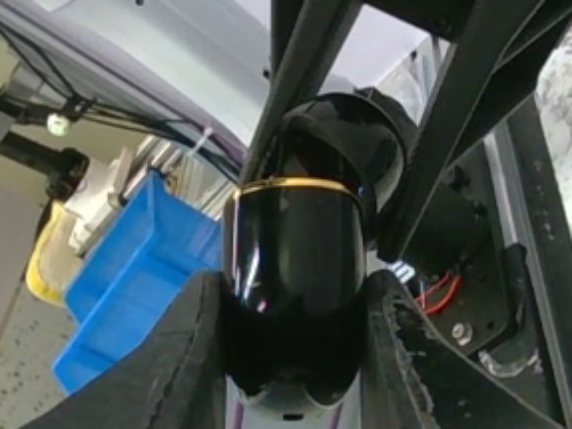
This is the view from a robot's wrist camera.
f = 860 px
estimated depth of the spot at pixel column 70, row 208 (inches) = 61.1
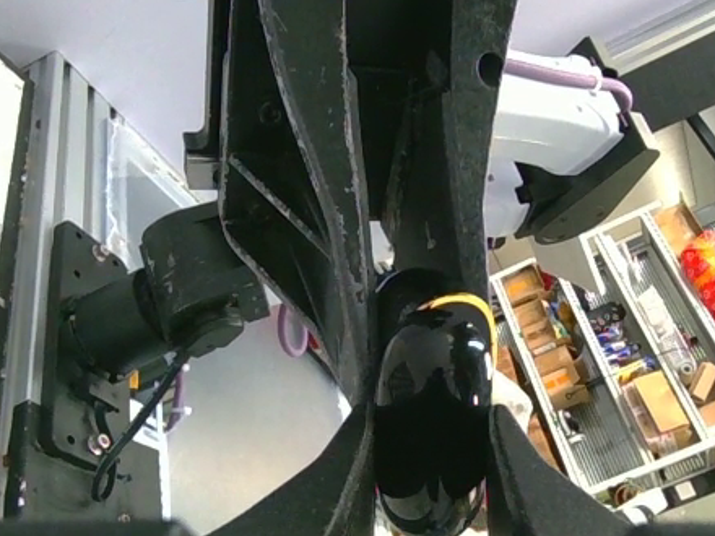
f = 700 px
estimated depth of the spot at pixel column 714, row 47 (inches) = 36.1
